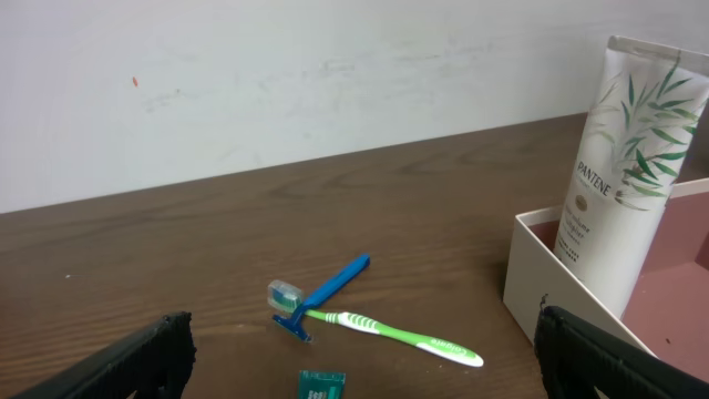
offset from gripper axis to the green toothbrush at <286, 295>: left by 6 centimeters; down by 14 centimeters
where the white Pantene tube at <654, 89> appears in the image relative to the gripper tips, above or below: above
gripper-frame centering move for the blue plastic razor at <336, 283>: left by 2 centimeters; down by 15 centimeters
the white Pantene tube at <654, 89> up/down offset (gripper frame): up by 4 centimeters
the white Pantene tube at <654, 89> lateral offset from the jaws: right by 14 centimeters
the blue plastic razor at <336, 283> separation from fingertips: 25 centimeters
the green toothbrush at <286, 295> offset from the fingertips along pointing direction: 18 centimeters
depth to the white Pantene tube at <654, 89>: 17 centimeters
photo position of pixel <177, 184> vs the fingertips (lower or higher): higher
